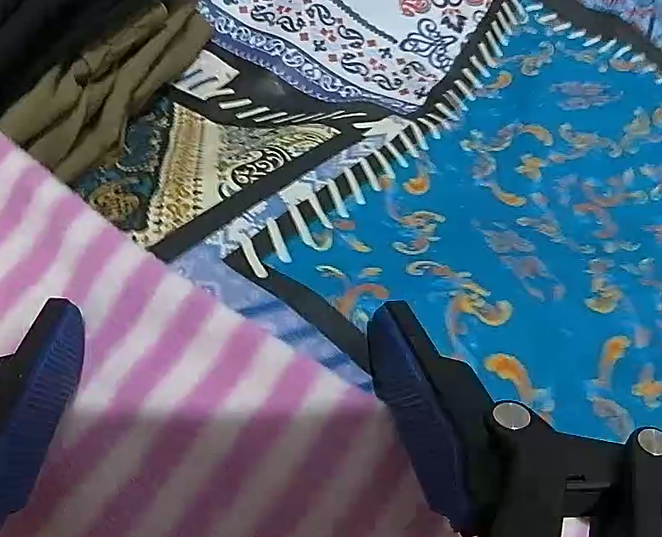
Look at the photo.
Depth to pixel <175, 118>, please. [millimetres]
~196 mm.
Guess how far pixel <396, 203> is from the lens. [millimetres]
~167 mm.
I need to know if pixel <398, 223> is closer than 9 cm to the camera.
No.
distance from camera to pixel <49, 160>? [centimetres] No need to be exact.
~15 cm.
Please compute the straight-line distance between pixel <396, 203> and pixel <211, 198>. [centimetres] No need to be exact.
~6 cm.
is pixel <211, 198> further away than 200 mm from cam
No.
